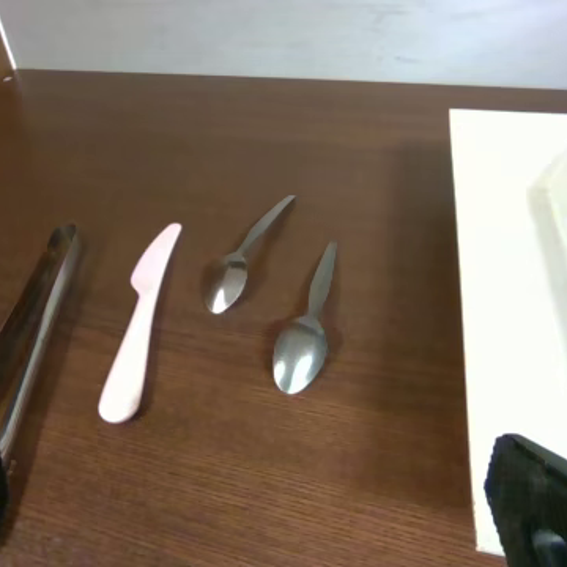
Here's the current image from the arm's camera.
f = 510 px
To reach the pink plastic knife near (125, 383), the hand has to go left.
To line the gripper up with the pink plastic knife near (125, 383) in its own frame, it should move 3in left and 4in down.
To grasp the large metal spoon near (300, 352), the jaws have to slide right.
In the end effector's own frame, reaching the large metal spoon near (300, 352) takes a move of 1in right, 3in down and 6in forward.
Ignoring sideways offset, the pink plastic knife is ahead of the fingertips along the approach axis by 6in.
